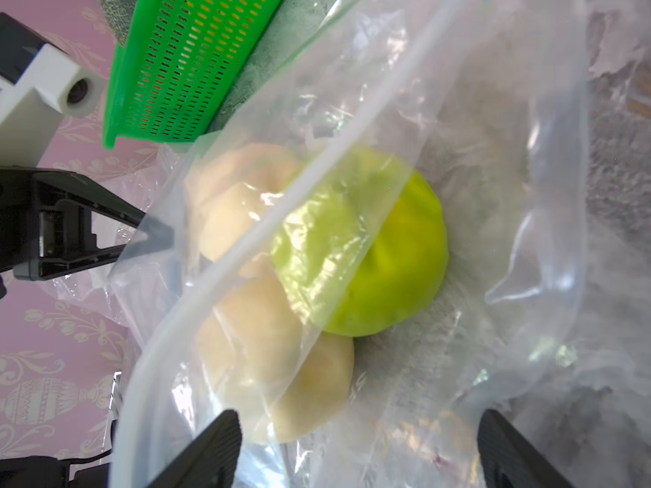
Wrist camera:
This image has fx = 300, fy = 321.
**Question:** Estimate the left/right move needed to align the gripper with the green basket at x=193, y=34. Give it in centimetres. Leave out the unit. Positive means right.
**Answer:** -15.3

**Question:** Using the camera on my hand, how far up or down is the green fruit from where I point, in centimetres? Leave out the unit. Count up as positive.
**Answer:** 2.3

**Question:** Would you say the end effector should go up or down, in its camera view, to point directly at the green basket?
**Answer:** up

**Question:** Find the left/right offset of the green fruit relative to the tips of the gripper. Give it in centimetres. Leave out the unit. Positive means right.
**Answer:** -0.9

**Question:** Could you estimate how far the green basket is from the camera, in centimetres? Leave out the unit.
**Answer:** 27.7

**Question:** In this picture, how far from the camera is the green fruit, in centimetres? Leave out the unit.
**Answer:** 11.1

